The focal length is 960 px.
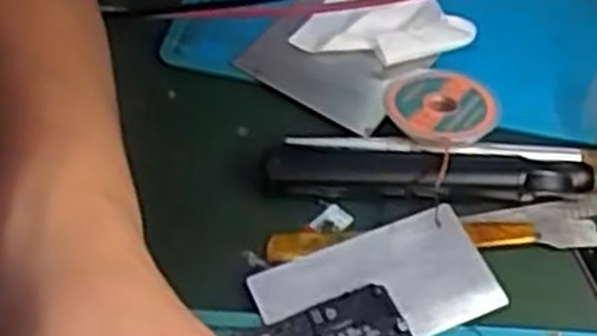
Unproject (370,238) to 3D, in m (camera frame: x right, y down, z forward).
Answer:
(0.026, 0.025, 0.345)

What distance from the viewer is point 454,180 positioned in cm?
35.2

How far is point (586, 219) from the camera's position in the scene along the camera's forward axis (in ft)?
1.162

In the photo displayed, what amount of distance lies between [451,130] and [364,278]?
2.66 inches

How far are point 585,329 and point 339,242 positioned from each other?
0.091 metres

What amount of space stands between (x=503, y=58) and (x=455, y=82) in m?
0.033

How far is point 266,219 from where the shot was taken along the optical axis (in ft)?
1.171

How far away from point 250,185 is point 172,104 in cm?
5.2

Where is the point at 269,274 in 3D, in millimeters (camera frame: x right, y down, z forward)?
(-10, 37, 337)

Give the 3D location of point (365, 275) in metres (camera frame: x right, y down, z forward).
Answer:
(0.023, 0.038, 0.333)

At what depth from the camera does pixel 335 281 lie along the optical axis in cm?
33.3

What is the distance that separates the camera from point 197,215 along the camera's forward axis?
1.165 ft

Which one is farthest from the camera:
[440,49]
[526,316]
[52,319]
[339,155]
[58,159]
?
[440,49]

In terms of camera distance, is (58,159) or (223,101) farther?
(223,101)

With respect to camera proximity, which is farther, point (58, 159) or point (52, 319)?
point (58, 159)

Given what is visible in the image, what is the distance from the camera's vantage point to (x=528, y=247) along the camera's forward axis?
346 mm

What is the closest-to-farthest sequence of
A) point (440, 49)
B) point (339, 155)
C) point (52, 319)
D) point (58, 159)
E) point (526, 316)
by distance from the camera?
point (52, 319)
point (58, 159)
point (526, 316)
point (339, 155)
point (440, 49)

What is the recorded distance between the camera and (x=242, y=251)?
1.135 ft

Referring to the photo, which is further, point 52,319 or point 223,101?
point 223,101

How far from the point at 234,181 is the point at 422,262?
0.077 meters

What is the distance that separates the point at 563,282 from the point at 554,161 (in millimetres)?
48

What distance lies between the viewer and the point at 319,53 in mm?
399

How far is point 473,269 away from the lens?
0.338 metres
